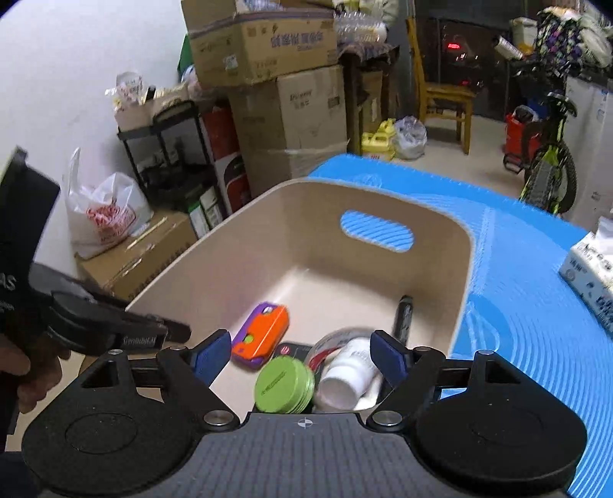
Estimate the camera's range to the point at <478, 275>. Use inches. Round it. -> I'd estimate 13 inches.
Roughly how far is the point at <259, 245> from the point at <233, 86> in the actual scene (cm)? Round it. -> About 70 centimetres apart.
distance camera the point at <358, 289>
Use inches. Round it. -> The camera is 13 inches from the point at <358, 289>.
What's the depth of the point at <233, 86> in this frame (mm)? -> It's roughly 721 millimetres from the lens.
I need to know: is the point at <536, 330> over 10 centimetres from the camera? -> Yes.
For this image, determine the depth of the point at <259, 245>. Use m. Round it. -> It's about 0.30 metres away.
